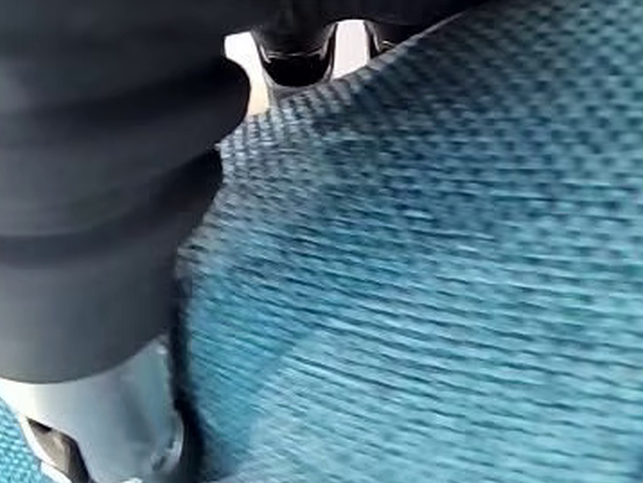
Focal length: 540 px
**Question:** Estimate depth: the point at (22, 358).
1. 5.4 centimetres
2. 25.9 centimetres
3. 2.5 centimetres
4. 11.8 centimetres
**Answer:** 1

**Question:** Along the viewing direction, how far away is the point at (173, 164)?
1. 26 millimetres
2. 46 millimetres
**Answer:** 2

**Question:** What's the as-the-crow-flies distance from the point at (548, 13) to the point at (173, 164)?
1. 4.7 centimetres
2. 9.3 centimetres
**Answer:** 1

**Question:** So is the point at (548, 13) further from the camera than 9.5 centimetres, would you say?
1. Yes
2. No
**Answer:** 2

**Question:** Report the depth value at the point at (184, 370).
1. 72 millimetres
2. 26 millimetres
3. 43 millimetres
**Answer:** 1

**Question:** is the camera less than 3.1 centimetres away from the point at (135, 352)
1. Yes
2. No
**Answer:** 2

